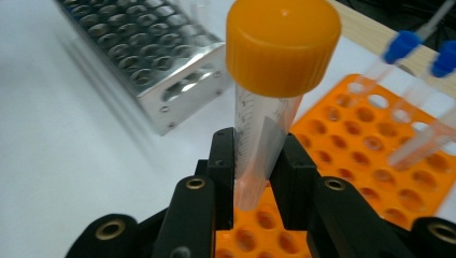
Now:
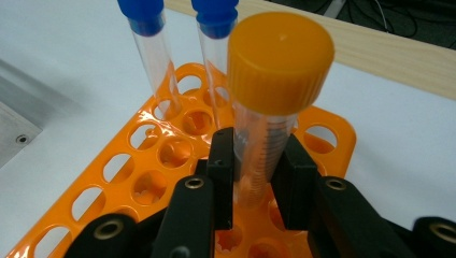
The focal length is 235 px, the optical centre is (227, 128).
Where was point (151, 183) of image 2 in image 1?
[335, 142]
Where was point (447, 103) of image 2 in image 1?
out of view
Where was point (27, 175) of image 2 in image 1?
[220, 116]
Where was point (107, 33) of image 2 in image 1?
hidden
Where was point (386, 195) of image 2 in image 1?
out of view
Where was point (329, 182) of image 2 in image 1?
on the gripper
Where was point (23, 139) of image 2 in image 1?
[218, 92]
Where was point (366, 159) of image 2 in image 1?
out of view
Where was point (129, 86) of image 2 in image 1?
hidden
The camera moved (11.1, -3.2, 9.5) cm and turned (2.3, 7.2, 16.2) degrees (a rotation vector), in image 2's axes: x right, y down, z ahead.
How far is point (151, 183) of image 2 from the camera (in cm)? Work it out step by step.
Same point in image 1: (335, 142)
Lens distortion: small
Corrected for the turn = (335, 142) rotated by (-2.3, -7.2, -16.2) degrees = (302, 125)
Shift in x = 302 - 151 = 151 px
Pixels from centre = 302 - 227 = 75 px
Depth = (focal length · move right - pixels from centre · move ahead) / shift = (235 · 11.1 - 75 · 9.5) / 151 = (2608.5 - 712.5) / 151 = 1896 / 151 = 12.6 cm
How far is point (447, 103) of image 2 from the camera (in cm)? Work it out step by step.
Same point in image 1: out of view, so can't triangulate
Estimated depth ≈ 18.9 cm
